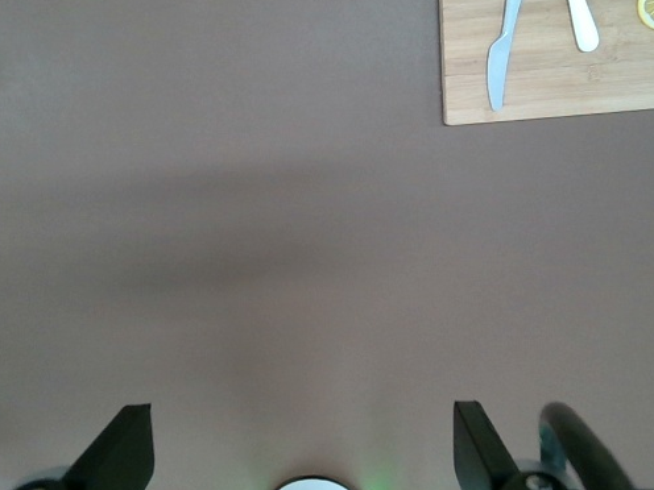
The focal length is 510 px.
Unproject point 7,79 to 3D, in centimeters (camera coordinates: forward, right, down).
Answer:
(58.3, -36.9, -19.1)

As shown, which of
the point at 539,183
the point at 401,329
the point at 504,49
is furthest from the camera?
the point at 401,329

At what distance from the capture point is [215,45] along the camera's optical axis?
56.7cm

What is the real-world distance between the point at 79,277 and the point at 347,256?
0.341 metres

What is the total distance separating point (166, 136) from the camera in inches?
23.59

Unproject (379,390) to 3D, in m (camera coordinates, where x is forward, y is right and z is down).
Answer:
(0.695, 0.071, 0.196)

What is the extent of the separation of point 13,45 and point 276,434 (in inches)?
23.03

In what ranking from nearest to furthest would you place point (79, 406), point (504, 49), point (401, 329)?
point (504, 49)
point (401, 329)
point (79, 406)

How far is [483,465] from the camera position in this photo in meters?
0.118

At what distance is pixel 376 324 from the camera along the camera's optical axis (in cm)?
66.6

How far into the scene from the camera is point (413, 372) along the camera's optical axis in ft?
2.250

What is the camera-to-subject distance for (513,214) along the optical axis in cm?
61.8

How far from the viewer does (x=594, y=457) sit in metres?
0.105

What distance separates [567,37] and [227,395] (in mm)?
612

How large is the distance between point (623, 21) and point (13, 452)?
0.961m

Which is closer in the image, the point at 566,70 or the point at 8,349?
the point at 566,70

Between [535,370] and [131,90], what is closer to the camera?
[131,90]

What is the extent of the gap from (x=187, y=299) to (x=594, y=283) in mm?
519

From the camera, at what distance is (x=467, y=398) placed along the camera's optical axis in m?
0.696

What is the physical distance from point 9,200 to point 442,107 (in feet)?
1.753

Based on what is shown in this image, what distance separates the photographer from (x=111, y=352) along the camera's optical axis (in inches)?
26.97

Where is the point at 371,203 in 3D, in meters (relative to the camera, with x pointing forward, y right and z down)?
(0.618, 0.054, -0.051)

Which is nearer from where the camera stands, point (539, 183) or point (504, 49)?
point (504, 49)
